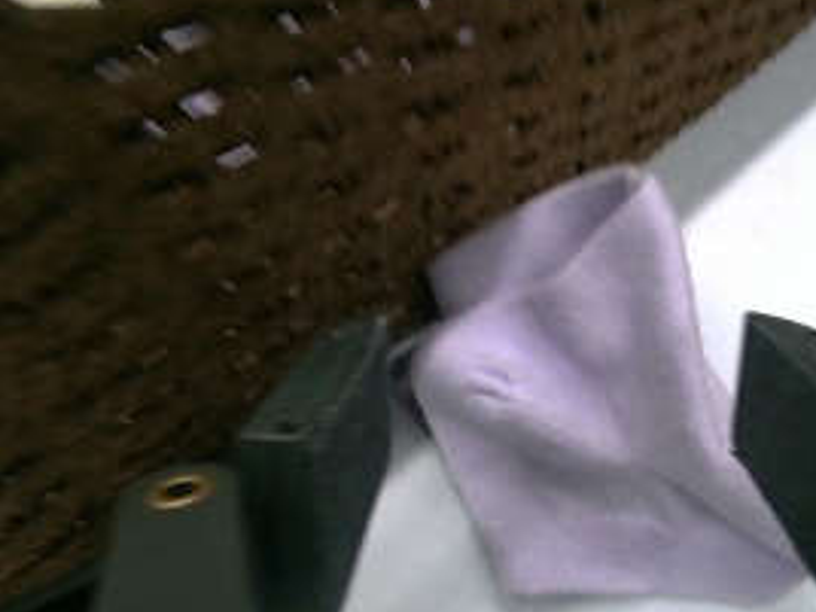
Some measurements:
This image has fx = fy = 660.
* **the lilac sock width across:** 0.06 m
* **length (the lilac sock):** 0.09 m
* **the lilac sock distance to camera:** 0.16 m
